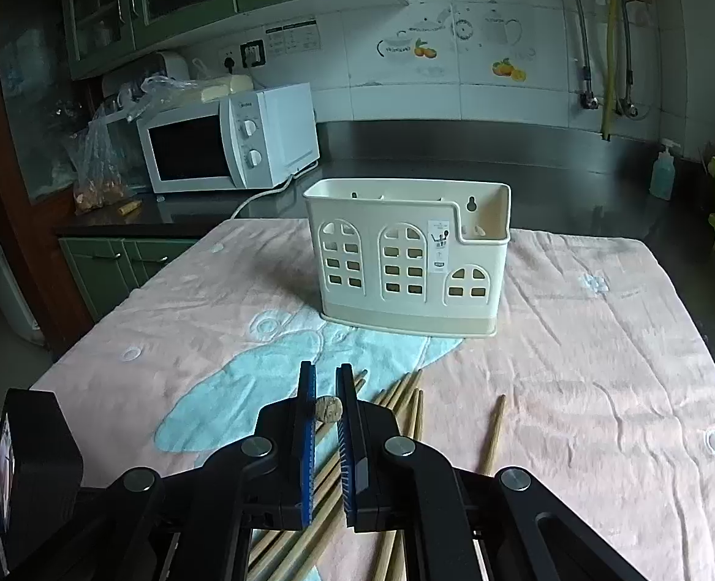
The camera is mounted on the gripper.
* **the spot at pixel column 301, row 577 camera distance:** 18.7 cm
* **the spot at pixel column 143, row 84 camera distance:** 79.2 cm
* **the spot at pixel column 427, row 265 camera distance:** 34.3 cm
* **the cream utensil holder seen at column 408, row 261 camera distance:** 34.6 cm
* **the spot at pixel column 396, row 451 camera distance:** 7.9 cm
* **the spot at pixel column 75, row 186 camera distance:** 95.9 cm
